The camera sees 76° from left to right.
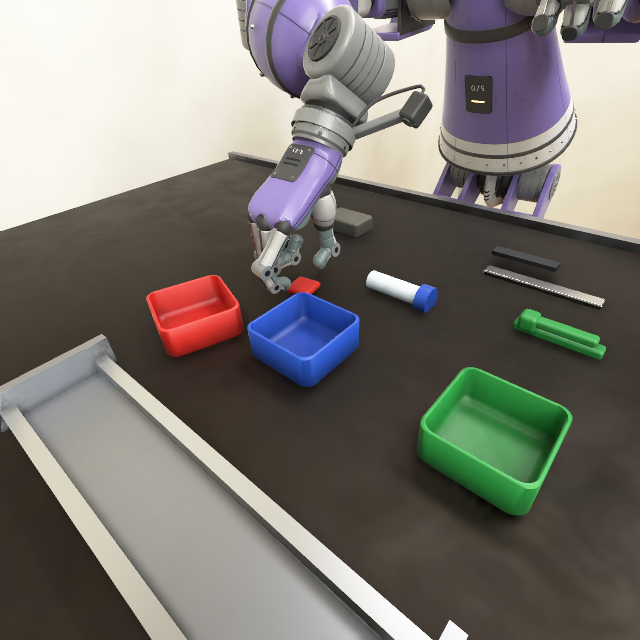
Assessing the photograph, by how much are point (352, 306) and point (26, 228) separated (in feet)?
1.82

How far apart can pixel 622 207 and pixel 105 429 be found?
83.77 inches

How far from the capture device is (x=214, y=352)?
38.4 centimetres

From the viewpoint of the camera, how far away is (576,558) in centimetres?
22.8

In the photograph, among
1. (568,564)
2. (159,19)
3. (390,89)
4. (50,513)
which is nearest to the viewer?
(568,564)

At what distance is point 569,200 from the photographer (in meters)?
1.87

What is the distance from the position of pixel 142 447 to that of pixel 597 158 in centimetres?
208.5

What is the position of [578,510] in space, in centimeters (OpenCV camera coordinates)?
(15.6, 11.5, 24.9)

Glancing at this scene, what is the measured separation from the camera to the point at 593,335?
13.82 inches

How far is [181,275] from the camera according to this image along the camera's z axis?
1.651 feet

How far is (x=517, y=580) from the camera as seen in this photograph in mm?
221

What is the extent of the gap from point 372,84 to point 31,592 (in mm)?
464

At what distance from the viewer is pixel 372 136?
146.2 centimetres

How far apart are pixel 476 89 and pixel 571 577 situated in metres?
0.81

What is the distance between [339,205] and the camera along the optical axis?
65.9 cm

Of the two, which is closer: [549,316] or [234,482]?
[234,482]

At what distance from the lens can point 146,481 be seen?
25.4 cm

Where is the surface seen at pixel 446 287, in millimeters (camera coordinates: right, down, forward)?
(139, -36, 453)

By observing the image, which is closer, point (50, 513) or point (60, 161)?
point (50, 513)

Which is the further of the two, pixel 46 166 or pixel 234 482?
pixel 46 166

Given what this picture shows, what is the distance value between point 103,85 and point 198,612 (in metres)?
0.90

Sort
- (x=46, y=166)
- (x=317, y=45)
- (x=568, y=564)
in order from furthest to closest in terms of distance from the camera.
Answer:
(x=46, y=166)
(x=317, y=45)
(x=568, y=564)

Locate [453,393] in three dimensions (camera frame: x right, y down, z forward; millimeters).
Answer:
(97, 53, 298)
